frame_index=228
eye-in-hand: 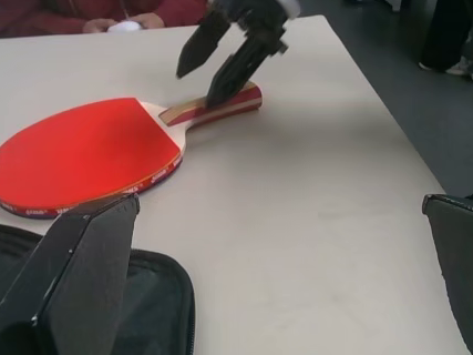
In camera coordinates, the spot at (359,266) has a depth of 10.9 in.
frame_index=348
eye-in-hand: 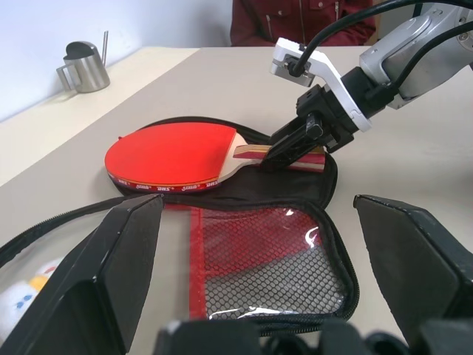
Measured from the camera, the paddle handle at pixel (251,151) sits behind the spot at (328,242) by 3.4 in.
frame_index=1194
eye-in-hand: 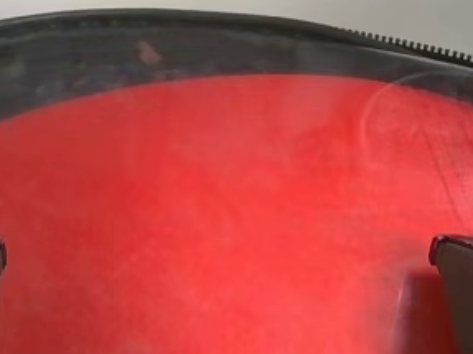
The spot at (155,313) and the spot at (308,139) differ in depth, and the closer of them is the spot at (155,313).
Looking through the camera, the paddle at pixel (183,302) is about 4.3 in away.
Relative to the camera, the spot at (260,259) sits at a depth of 4.5 in.
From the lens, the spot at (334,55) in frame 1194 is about 5.8 in away.
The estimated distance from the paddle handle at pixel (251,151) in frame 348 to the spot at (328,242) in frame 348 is 5.3 in.
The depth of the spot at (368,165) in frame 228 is 14.0 in.
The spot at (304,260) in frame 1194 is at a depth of 4.5 in.
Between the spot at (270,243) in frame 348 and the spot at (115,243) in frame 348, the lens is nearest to the spot at (115,243) in frame 348.
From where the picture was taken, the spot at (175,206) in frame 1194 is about 4.7 in away.
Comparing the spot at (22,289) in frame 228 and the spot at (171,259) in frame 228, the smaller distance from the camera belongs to the spot at (22,289) in frame 228.
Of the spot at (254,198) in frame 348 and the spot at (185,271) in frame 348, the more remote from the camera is the spot at (254,198) in frame 348.
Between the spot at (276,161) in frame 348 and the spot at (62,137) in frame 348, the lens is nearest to the spot at (276,161) in frame 348.
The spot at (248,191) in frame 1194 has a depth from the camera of 4.8 in.
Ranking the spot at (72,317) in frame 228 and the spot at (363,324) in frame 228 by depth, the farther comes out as the spot at (363,324) in frame 228.
